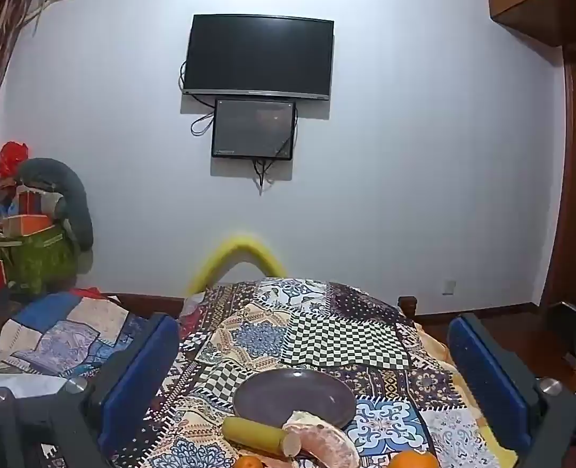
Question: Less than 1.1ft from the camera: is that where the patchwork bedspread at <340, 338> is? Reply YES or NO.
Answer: NO

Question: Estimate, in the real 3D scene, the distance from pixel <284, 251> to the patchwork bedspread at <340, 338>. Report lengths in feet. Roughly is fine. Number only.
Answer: 3

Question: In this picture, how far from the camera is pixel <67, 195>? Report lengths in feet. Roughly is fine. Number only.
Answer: 5

